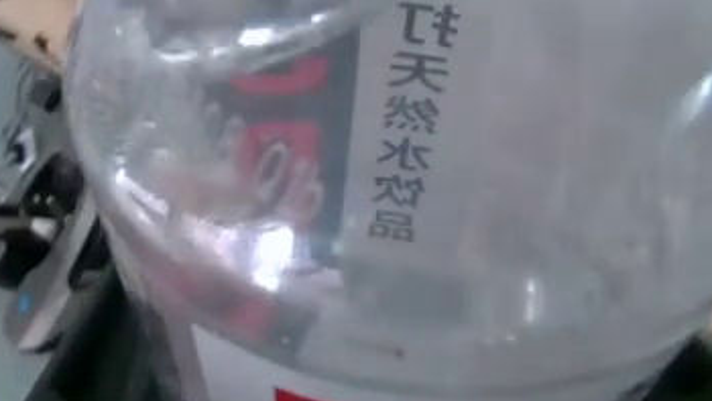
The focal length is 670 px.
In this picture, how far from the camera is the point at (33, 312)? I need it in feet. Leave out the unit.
5.1
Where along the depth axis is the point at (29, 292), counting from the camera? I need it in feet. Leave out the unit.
5.1
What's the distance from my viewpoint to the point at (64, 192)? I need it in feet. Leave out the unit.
5.6
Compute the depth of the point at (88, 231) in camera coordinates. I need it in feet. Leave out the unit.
5.0
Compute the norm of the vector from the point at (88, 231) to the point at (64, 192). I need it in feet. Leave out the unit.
0.8
